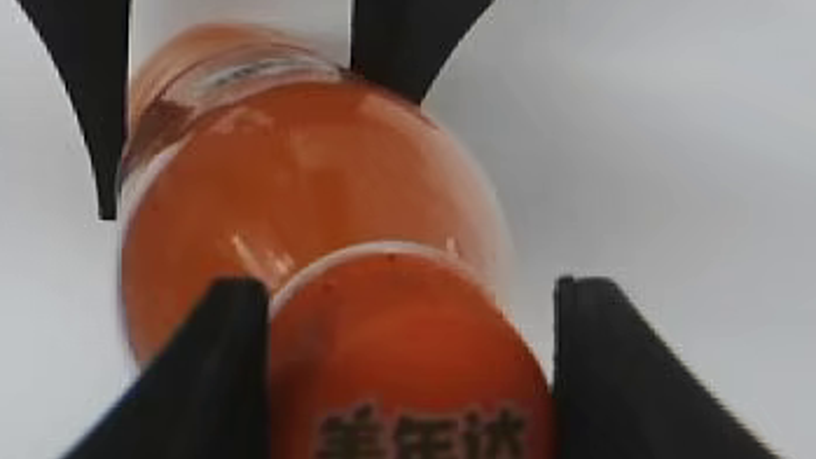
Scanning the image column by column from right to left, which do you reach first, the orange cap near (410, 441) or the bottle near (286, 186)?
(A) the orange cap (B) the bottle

(A) the orange cap

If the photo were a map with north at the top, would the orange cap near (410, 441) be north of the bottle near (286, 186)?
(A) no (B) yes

(A) no

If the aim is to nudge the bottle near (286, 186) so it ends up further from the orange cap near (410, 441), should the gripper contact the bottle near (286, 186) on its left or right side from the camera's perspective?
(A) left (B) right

(B) right

